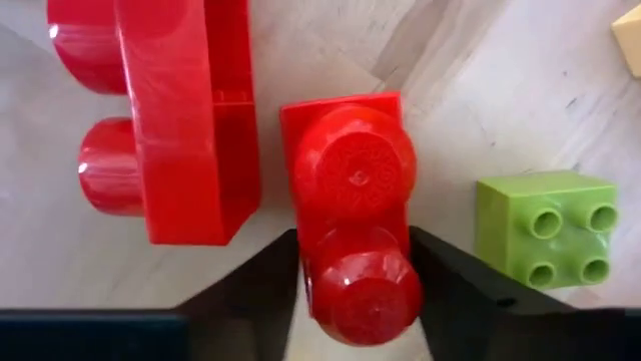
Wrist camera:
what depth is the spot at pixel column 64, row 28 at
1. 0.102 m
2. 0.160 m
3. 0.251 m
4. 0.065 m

4. 0.065 m

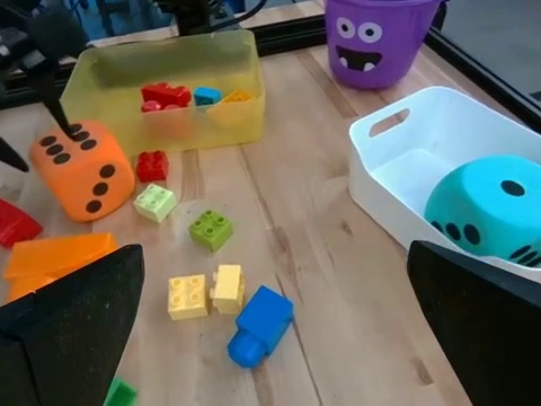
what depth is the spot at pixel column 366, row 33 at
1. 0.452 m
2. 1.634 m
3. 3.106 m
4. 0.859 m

1. 0.452 m

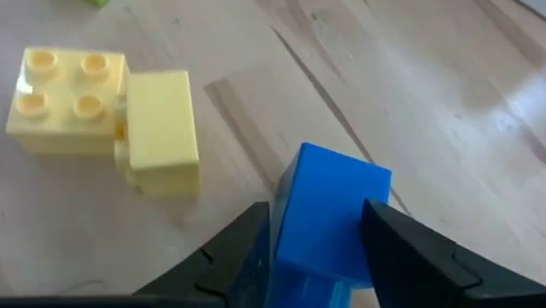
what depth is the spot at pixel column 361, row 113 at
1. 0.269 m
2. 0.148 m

2. 0.148 m

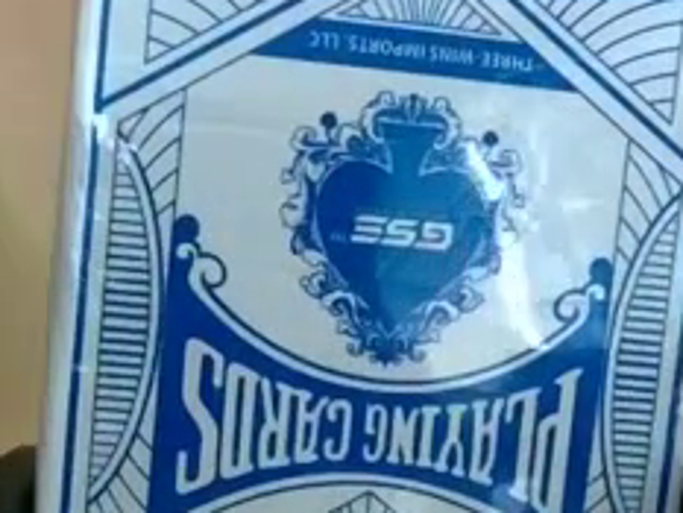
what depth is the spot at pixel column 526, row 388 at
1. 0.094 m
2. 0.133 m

1. 0.094 m

